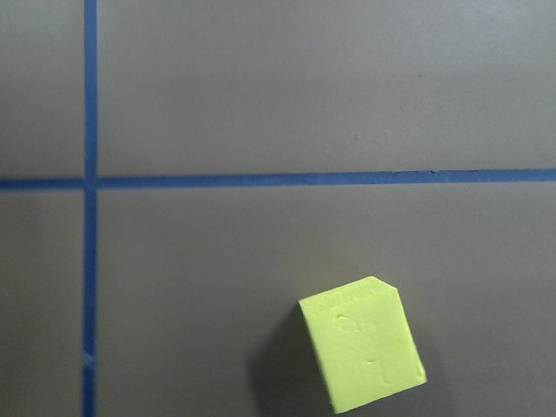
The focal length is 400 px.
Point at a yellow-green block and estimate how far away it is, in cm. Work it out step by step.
Pixel: (366, 351)
Edges: (317, 357), (407, 327)
Span in the image = √((407 - 317)² + (357 - 327)²) = 95 px
Real span ≈ 5.9 cm
Depth = focal length × real span / span in the image = 400 × 5.9 / 95 = 24.8 cm
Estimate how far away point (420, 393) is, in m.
0.310
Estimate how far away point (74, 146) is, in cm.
30.8
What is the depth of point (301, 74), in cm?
31.8
